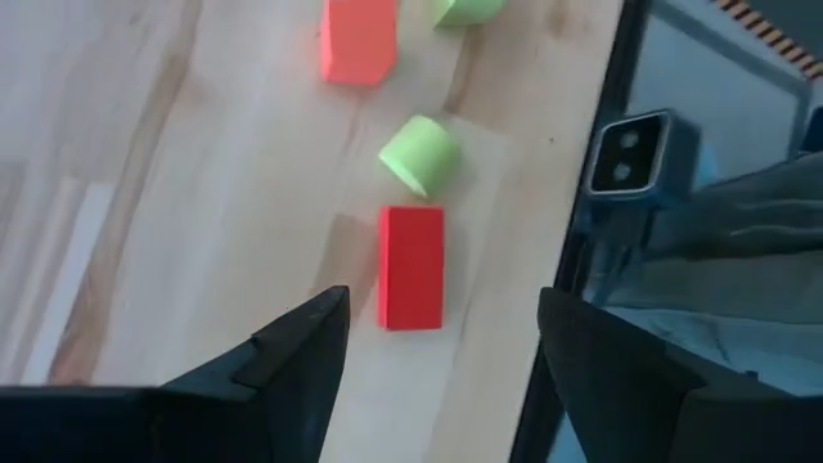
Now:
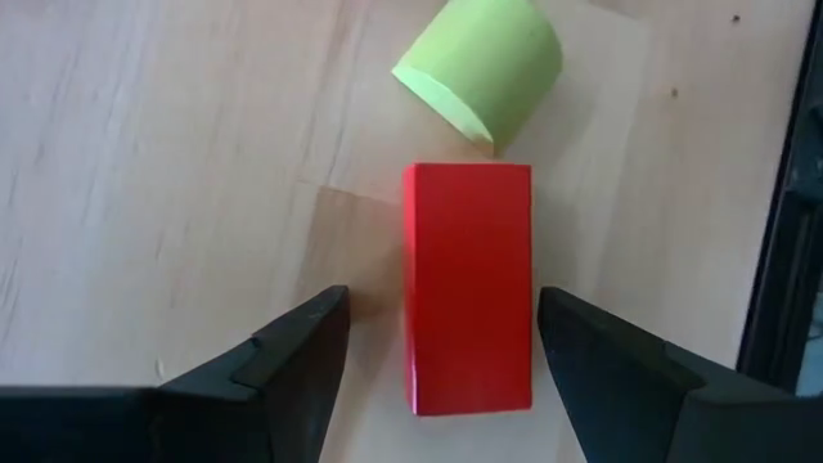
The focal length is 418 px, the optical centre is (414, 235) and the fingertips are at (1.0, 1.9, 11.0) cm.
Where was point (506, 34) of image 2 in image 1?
[435, 147]
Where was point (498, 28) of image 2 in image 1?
[431, 144]
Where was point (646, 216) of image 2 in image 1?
[503, 236]
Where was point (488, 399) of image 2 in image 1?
[420, 324]
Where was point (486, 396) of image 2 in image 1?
[420, 322]
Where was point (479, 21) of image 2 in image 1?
[422, 138]
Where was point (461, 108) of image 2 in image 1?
[412, 180]
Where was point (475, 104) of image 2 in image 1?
[419, 179]
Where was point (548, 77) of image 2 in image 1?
[455, 166]
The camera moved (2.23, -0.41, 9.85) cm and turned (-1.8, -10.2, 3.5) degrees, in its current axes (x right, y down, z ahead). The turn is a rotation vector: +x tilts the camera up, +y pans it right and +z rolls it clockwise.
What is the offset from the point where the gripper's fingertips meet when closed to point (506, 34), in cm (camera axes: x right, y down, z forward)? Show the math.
Same point in image 1: (435, 147)
Lens distortion: small
Corrected for the turn = (435, 147) rotated by (1.8, 10.2, -3.5) degrees = (505, 127)
Shift in y = 127 − 34 = 93 px
Pixels from centre = 127 − 235 = -108 px
Depth = (focal length × move down − pixels from centre × move ahead) / shift = (418 × (-0.41) − (-108) × 9.85) / 93 = (-171.38 − (-1063.8)) / 93 = 892.42 / 93 = 9.6 cm
Right of the camera = (x − centre x) × depth / focal length = (506 − 414) × 9.6 / 418 = 2.1 cm
Down from the camera = (y − centre y) × depth / focal length = (34 − 235) × 9.6 / 418 = -4.6 cm
From the fingertips = (right, down, depth) − fingertips = (2.1, -4.6, 9.6) − (1.0, 1.9, 11.0) = (1.1, -6.5, -1.4) cm
Between the fingers? no
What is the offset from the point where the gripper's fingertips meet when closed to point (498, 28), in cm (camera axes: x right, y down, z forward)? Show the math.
Same point in image 1: (431, 144)
Lens distortion: small
Corrected for the turn = (431, 144) rotated by (1.8, 10.2, -3.5) degrees = (501, 125)
Shift in y = 125 − 28 = 97 px
Pixels from centre = 125 − 235 = -110 px
Depth = (focal length × move down − pixels from centre × move ahead) / shift = (418 × (-0.41) − (-110) × 9.85) / 97 = (-171.38 − (-1083.5)) / 97 = 912.12 / 97 = 9.4 cm
Right of the camera = (x − centre x) × depth / focal length = (498 − 414) × 9.4 / 418 = 1.9 cm
Down from the camera = (y − centre y) × depth / focal length = (28 − 235) × 9.4 / 418 = -4.7 cm
From the fingertips = (right, down, depth) − fingertips = (1.9, -4.7, 9.4) − (1.0, 1.9, 11.0) = (0.9, -6.6, -1.6) cm
Between the fingers? no
